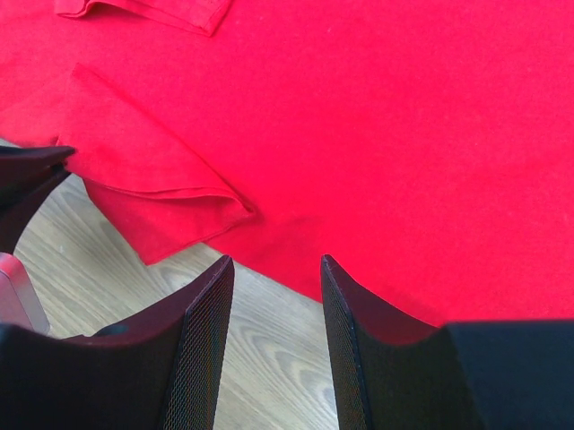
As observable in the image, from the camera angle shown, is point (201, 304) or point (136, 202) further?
point (136, 202)

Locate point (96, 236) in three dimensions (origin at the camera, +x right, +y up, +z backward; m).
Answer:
(-0.157, -0.016, -0.285)

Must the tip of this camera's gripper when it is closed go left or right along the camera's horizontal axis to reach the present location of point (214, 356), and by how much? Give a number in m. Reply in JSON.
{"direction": "left", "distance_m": 0.018}

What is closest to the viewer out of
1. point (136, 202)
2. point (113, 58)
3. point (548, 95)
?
point (548, 95)

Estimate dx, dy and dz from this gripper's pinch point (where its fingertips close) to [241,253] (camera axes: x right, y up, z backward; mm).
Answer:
(-28, -7, -105)

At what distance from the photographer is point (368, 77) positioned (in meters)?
0.234

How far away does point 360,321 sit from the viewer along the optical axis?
7.9cm

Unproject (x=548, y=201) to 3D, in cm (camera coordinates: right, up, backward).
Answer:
(15.7, 1.0, -21.1)

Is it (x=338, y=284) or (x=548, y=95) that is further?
(x=548, y=95)

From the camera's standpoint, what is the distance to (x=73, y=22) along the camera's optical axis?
0.284 meters

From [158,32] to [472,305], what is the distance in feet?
0.973

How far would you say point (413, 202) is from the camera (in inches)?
8.98

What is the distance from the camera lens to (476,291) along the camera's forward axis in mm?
220

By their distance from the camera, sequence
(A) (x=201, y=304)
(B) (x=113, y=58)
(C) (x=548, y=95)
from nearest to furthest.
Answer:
(A) (x=201, y=304), (C) (x=548, y=95), (B) (x=113, y=58)

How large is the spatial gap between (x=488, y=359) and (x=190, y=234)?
0.239 meters

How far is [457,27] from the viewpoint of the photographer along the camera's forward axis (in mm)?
222

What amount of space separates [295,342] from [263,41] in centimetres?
21.5

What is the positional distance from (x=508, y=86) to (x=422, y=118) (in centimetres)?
5.4

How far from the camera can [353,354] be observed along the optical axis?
0.243ft

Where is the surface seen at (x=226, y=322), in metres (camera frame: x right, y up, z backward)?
(-0.024, -0.039, -0.131)

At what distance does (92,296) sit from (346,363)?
0.268m

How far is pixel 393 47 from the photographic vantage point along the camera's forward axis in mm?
230

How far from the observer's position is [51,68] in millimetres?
289

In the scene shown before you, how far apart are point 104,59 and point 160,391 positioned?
292mm

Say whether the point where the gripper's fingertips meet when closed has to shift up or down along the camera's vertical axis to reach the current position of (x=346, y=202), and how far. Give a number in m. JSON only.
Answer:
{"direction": "up", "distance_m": 0.030}

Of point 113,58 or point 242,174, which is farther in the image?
point 113,58

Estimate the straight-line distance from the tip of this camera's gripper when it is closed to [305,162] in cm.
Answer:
11.2
